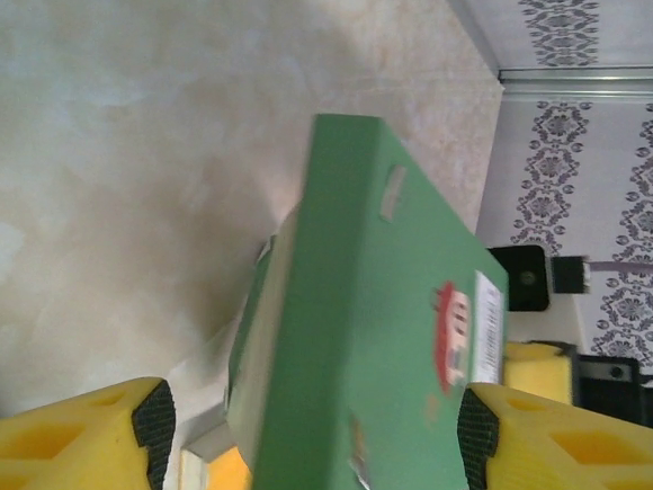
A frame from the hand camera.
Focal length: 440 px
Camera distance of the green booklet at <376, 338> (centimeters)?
10.2 centimeters

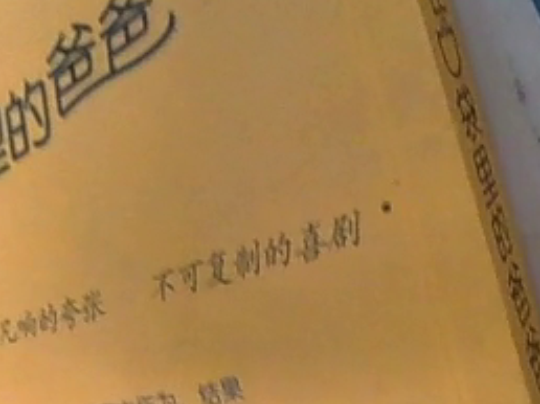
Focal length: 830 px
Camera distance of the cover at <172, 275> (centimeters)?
11.3 centimeters

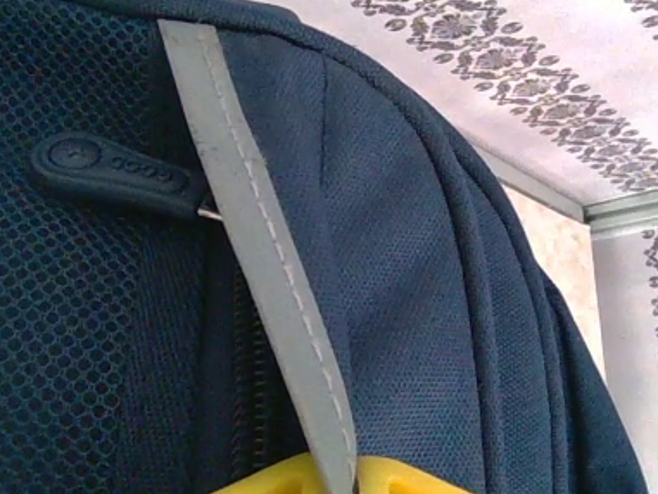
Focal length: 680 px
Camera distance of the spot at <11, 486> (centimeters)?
10.3 centimeters

